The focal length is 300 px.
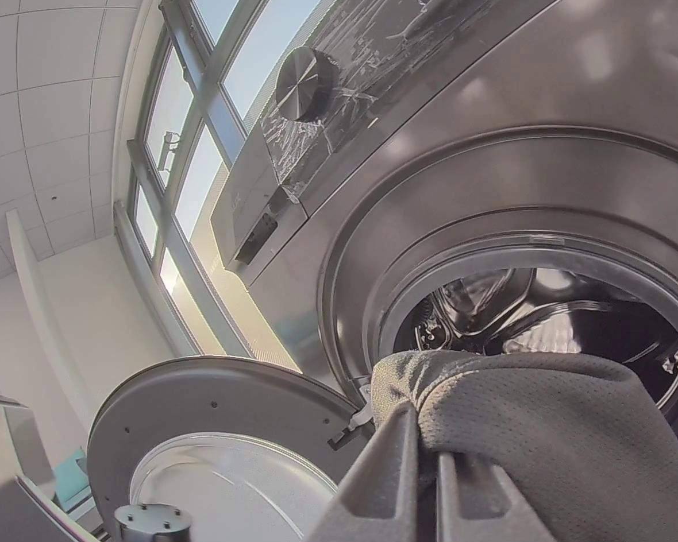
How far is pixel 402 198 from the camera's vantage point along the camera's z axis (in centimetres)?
21.2

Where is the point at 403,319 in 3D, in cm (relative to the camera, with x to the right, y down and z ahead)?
(5.6, 4.4, 26.0)

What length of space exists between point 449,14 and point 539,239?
0.149 metres

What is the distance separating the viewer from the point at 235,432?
1.071 ft

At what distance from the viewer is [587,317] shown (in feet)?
1.263

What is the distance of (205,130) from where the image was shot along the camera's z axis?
167.9 centimetres

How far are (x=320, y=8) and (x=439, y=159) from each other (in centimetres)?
129.2

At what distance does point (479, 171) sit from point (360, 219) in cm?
10.7

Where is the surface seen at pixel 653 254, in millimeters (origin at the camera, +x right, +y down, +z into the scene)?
(179, -6, 111)

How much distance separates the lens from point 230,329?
2612 mm

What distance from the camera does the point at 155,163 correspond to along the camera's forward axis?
2.477 meters

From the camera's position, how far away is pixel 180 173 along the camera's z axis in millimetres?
2161

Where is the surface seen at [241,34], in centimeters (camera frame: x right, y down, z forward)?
(-58.5, -120.4, 130.3)

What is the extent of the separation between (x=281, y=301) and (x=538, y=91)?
13.53 inches

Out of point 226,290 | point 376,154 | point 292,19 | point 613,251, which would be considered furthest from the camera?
point 226,290

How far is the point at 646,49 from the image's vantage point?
0.227 feet

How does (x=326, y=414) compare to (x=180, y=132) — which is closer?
(x=326, y=414)

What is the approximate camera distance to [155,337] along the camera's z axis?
11.387 ft

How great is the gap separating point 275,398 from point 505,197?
30.8cm

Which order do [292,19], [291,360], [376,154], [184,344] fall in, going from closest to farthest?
1. [376,154]
2. [291,360]
3. [292,19]
4. [184,344]

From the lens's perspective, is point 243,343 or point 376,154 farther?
point 243,343

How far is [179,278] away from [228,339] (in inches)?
30.58

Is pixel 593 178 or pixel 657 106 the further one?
pixel 593 178
